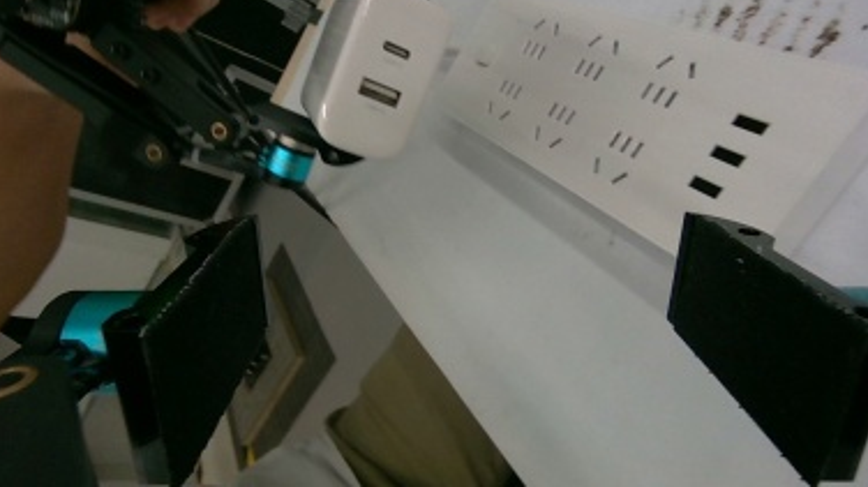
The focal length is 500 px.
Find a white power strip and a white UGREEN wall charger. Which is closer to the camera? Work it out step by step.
White power strip: at (672, 121), depth ≈ 21.1 cm
White UGREEN wall charger: at (386, 28), depth ≈ 13.3 cm
Comparison: 13.3 < 21.1
Closer to the camera: white UGREEN wall charger
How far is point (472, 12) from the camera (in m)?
0.379
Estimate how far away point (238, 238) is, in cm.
9.1
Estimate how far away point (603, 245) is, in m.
0.249
